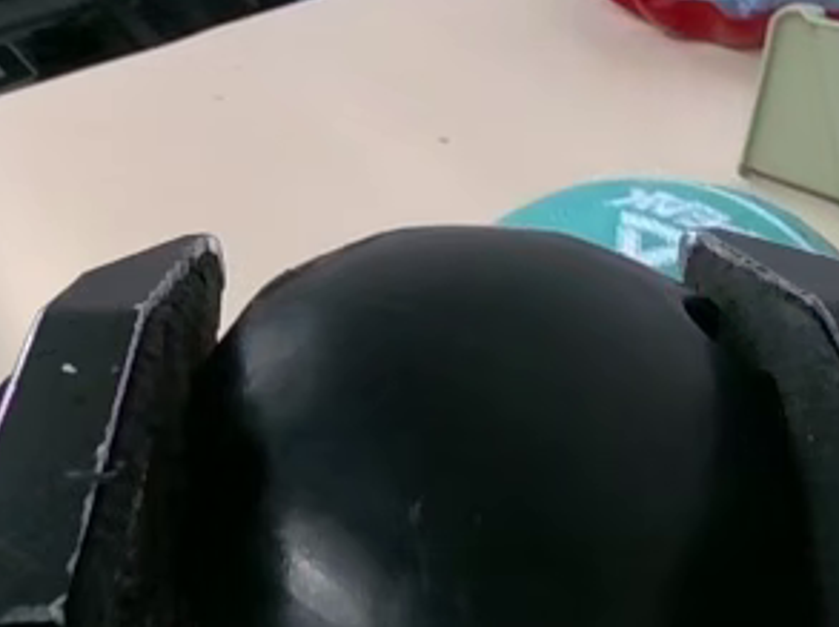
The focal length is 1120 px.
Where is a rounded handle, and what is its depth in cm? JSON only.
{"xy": [471, 482], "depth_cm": 7.0}
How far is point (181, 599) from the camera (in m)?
0.08
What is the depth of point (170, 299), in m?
0.08
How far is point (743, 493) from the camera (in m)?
0.07
